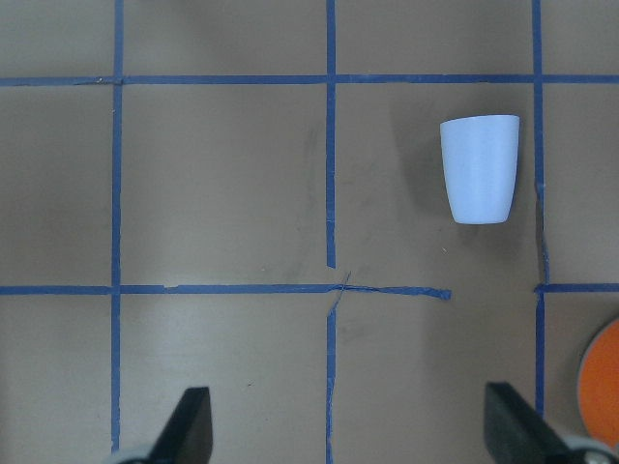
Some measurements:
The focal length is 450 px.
**Question:** Tell me how wide the cup near (479,168) is.
[1] 13.2 cm
[2] 7.3 cm
**Answer:** [2] 7.3 cm

**Question:** what length is the cup near (479,168)
[1] 10.9 cm
[2] 5.0 cm
[3] 2.3 cm
**Answer:** [1] 10.9 cm

